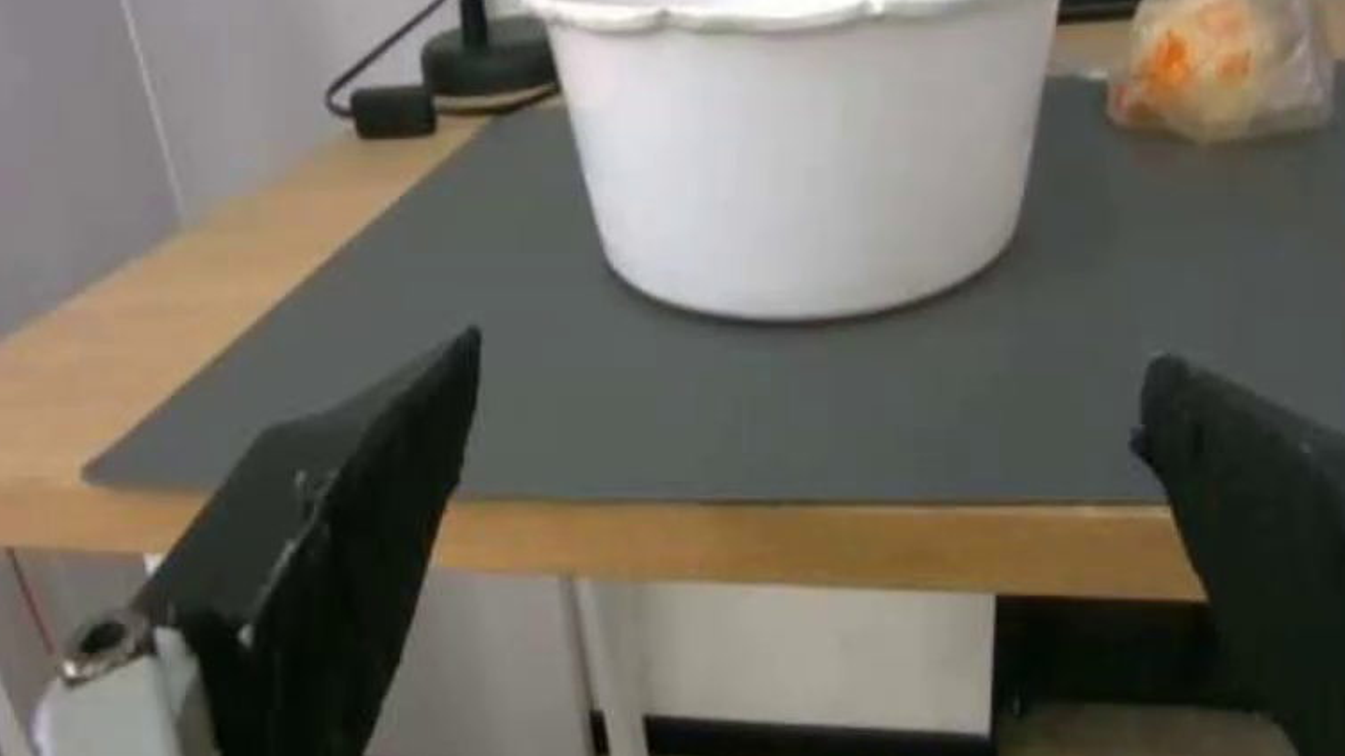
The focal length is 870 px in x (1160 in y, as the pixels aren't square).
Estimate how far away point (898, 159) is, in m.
0.302
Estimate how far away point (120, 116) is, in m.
0.916
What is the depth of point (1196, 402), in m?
0.115
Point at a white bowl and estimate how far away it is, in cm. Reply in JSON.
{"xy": [805, 98], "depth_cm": 28.6}
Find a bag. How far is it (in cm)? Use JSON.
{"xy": [1226, 63], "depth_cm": 42.5}
